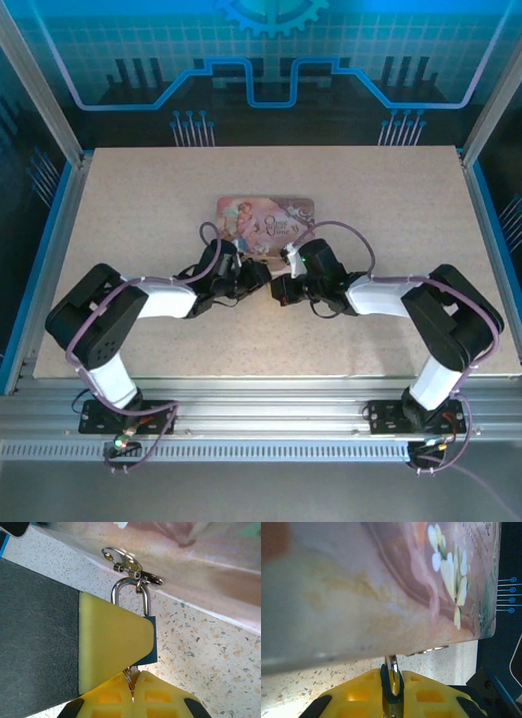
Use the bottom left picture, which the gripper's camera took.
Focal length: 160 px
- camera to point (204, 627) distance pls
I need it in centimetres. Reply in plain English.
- The estimated depth of point (204, 627) from the camera is 11.5 cm.
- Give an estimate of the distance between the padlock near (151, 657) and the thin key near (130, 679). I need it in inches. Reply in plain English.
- The direct distance between the padlock near (151, 657) and the thin key near (130, 679) works out to 0.6 in.
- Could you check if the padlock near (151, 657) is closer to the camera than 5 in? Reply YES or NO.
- YES
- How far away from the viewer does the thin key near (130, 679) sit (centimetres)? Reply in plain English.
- The thin key near (130, 679) sits 8.1 cm from the camera.
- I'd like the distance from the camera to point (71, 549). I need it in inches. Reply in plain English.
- In camera coordinates, point (71, 549) has a depth of 9.4 in.
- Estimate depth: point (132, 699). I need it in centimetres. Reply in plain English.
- Along the camera's viewing axis, point (132, 699) is 6.3 cm out.
